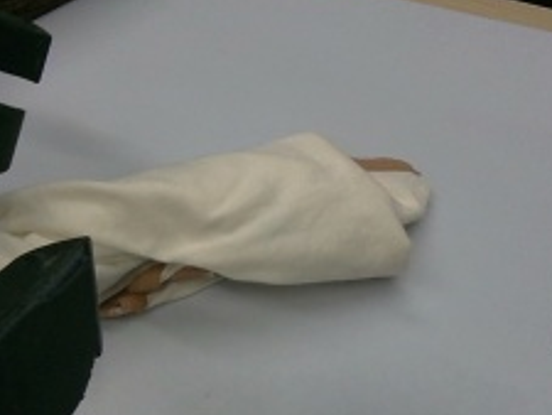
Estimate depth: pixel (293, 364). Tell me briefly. Looking through the camera, pixel (293, 364) is about 21.7 centimeters away.
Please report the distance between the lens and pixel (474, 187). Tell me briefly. From where the picture was taken, pixel (474, 187) is about 28.8 centimeters away.
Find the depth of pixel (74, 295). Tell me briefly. Pixel (74, 295) appears at a camera distance of 8.2 centimeters.
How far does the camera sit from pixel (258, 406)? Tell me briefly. Pixel (258, 406) is at a depth of 20.5 centimeters.
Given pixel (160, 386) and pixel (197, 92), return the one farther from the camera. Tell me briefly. Depth comparison of pixel (160, 386) and pixel (197, 92): the farther is pixel (197, 92).
